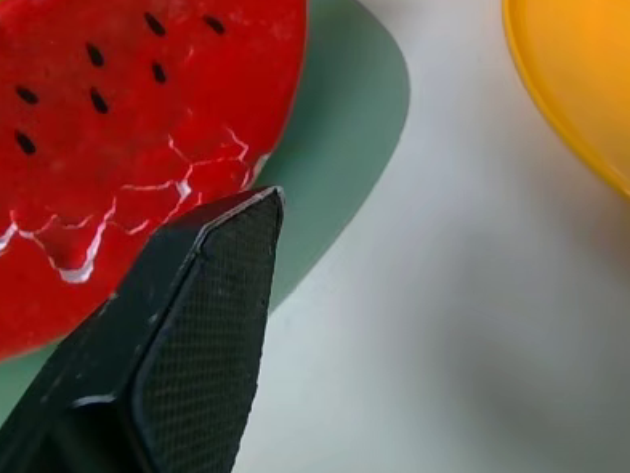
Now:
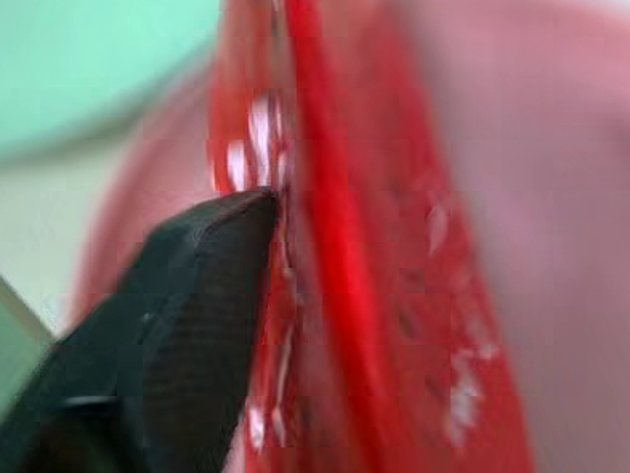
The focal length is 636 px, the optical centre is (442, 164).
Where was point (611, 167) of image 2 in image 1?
out of view
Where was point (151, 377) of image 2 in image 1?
on the gripper
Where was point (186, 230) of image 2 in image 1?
on the gripper
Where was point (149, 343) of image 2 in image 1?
on the gripper
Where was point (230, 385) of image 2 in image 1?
on the gripper
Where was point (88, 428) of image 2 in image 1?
on the gripper
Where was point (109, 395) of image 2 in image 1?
on the gripper
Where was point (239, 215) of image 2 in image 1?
on the gripper
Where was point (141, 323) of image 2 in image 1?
on the gripper
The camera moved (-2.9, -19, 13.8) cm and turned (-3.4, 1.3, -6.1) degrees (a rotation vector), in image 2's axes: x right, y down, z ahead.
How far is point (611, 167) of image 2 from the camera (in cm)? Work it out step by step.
In image 1: out of view, so can't triangulate
Estimated depth ≈ 17.2 cm
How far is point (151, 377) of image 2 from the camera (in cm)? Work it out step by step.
In image 1: it moves with the camera, so can't triangulate
Estimated depth ≈ 6.0 cm
